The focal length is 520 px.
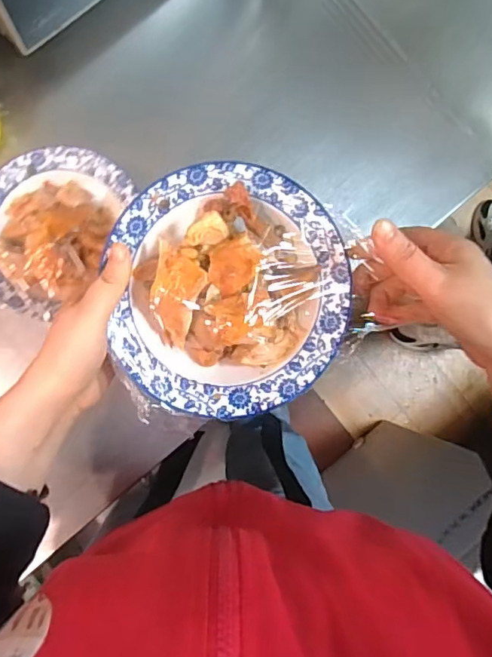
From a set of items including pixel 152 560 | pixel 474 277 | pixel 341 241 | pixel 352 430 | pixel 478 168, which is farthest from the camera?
pixel 352 430

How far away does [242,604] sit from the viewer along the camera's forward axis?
231 millimetres

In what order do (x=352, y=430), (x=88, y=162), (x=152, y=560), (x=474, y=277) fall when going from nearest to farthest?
(x=152, y=560) < (x=474, y=277) < (x=88, y=162) < (x=352, y=430)

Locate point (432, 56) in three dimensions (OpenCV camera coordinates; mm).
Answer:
(224, -328, 615)

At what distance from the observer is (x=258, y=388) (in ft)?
1.228

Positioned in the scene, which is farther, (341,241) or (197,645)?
(341,241)

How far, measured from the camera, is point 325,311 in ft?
1.238

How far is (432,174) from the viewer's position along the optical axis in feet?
1.951

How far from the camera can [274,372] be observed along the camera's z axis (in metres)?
0.378

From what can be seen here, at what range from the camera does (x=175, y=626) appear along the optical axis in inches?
8.84

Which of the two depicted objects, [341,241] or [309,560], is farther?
[341,241]

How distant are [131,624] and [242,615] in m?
0.046

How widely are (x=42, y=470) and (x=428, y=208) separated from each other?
47.2 centimetres

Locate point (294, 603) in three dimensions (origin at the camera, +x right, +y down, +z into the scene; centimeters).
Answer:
(2.1, 11.7, 23.8)

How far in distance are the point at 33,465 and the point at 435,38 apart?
63.3 centimetres

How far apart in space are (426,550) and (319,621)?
0.328 feet

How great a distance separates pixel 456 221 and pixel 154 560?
1297mm

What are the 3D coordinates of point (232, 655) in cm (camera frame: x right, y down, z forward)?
(-0.6, 12.6, 21.5)

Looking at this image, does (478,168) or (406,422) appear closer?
(478,168)

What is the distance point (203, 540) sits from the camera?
0.278 metres

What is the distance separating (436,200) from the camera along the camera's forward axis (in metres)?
0.591

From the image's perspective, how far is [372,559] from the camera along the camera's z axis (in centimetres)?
28.0

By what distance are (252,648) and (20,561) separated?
8.30 inches
